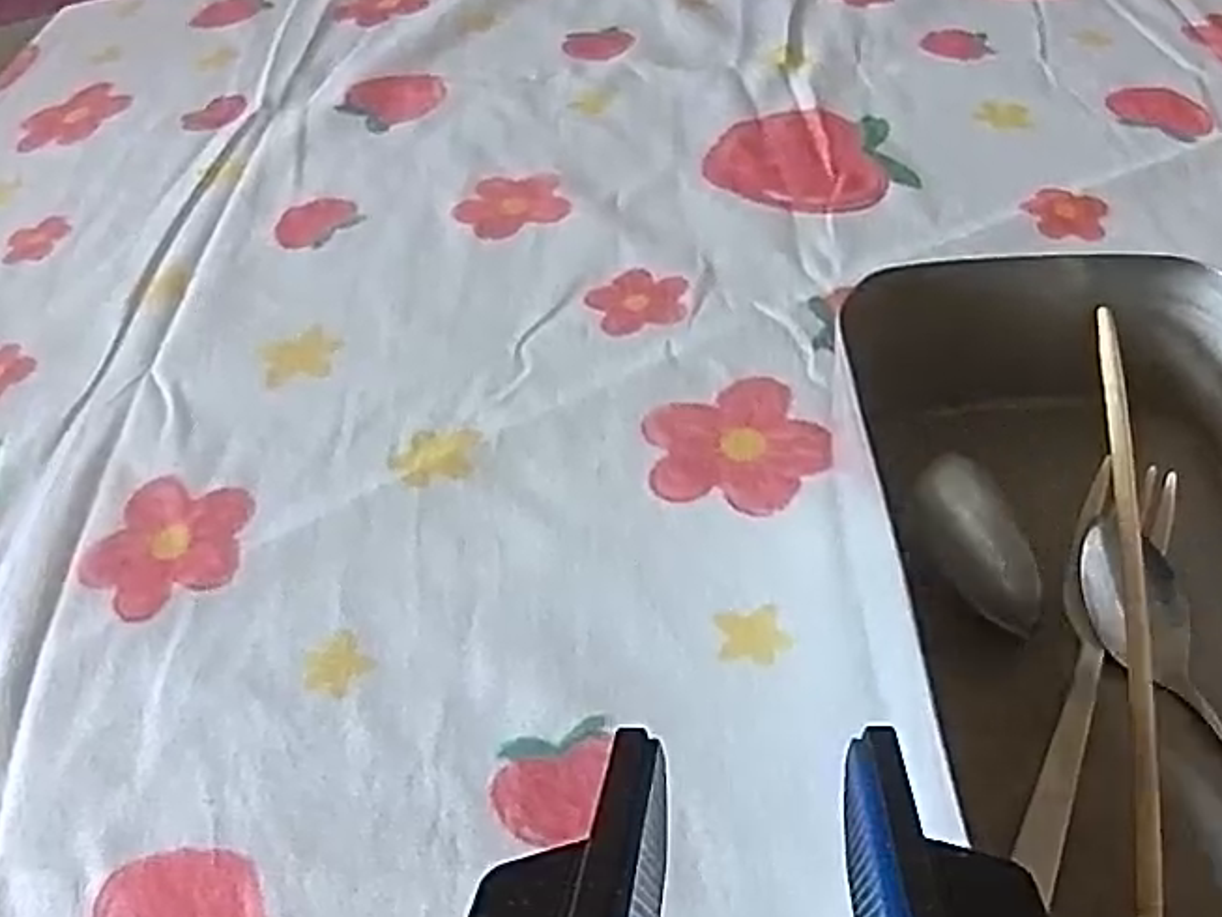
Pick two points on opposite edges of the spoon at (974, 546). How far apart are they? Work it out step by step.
True size ~ 4.9 cm
Endpoints: (932, 462), (1020, 637)
Size in pixels = sqrt((1020 - 932)**2 + (637 - 462)**2) = 196 px
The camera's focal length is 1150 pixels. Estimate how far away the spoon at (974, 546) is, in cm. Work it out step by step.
Depth = focal length * true size / size in pixels = 1150 * 4.9 / 196 = 28.8 cm
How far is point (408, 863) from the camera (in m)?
0.241
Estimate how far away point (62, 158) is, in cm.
47.0
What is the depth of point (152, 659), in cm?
27.7
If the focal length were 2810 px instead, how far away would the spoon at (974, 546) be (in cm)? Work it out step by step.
Depth = focal length * true size / size in pixels = 2810 * 4.9 / 196 = 70.3 cm
